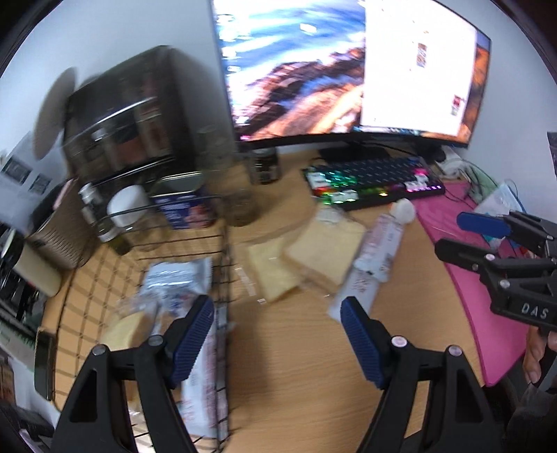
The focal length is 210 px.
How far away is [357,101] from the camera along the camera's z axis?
0.274 m

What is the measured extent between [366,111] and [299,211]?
0.213 m

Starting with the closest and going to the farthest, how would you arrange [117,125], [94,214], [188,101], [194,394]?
[194,394] < [117,125] < [94,214] < [188,101]

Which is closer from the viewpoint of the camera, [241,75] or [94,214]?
[241,75]

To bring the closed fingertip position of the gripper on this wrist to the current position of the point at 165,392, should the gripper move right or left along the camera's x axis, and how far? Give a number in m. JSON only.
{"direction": "left", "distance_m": 0.033}

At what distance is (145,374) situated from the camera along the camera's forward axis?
5.0 centimetres

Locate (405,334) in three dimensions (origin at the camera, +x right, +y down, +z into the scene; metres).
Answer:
(0.166, 0.125, 0.218)

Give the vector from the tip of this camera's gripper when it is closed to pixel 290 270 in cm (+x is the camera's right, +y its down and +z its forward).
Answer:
(1.9, 0.8, 14.1)

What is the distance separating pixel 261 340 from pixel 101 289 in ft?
1.022

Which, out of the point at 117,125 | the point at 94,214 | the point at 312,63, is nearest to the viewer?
the point at 312,63

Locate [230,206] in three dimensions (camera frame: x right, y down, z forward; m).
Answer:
(-0.067, -0.046, 0.313)

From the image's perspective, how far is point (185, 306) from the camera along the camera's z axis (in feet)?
0.776

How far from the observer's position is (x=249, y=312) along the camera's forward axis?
0.856 ft

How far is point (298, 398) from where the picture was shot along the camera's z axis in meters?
0.189

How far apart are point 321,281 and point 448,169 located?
47.4 centimetres

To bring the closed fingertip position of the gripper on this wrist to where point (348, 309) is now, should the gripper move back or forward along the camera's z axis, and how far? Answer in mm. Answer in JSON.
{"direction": "back", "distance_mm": 30}

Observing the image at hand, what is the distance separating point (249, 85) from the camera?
24.6cm

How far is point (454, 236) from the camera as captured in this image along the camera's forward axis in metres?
0.298

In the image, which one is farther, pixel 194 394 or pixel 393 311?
pixel 393 311

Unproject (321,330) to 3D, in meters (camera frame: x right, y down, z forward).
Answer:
(0.055, 0.113, 0.239)

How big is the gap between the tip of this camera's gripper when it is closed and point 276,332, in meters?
0.138

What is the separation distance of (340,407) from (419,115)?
18.77 inches

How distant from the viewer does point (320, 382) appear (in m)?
0.199

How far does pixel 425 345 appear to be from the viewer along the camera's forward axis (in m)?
0.202

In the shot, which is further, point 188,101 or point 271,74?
point 188,101

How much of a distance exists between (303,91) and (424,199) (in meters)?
0.317

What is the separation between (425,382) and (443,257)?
188 millimetres
